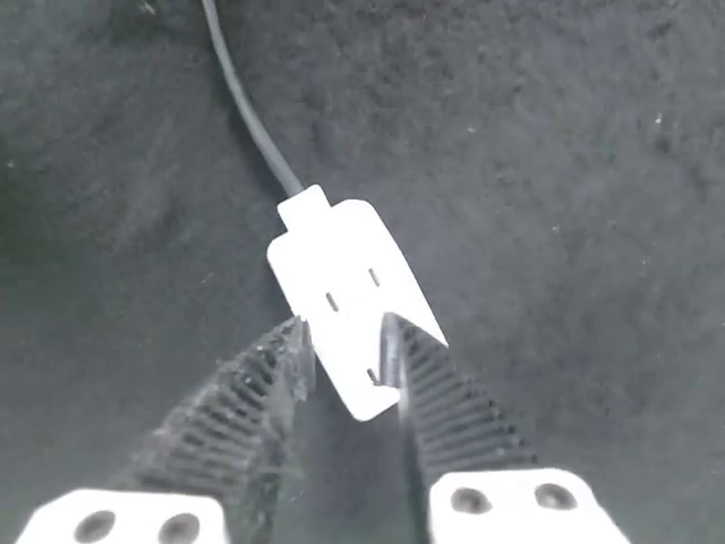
**Question:** Tell me if the spot at pixel (554, 373) is beyond 30 cm from the camera. Answer yes or no.
**Answer:** No

**Question:** Distance, the spot at pixel (555, 326) to the spot at pixel (288, 155)? Round it.
**Answer:** It comes to 9 cm.

**Question:** Determine whether the spot at pixel (222, 232) is located at a distance greater than 20 cm from the camera. Answer yes or no.
**Answer:** No

